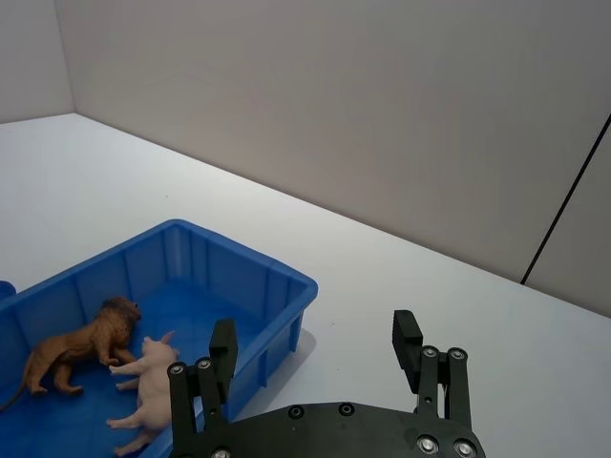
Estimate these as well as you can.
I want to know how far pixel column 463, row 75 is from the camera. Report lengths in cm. It's roughly 43.9 centimetres from the lens.
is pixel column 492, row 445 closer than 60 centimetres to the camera Yes
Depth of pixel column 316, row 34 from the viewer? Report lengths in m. 0.507 metres, roughly.
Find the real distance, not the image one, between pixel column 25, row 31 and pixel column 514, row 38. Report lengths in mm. ~835 millimetres
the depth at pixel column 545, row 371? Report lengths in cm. 37.2 centimetres from the camera.
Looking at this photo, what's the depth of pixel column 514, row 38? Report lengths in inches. 15.8 inches, roughly.
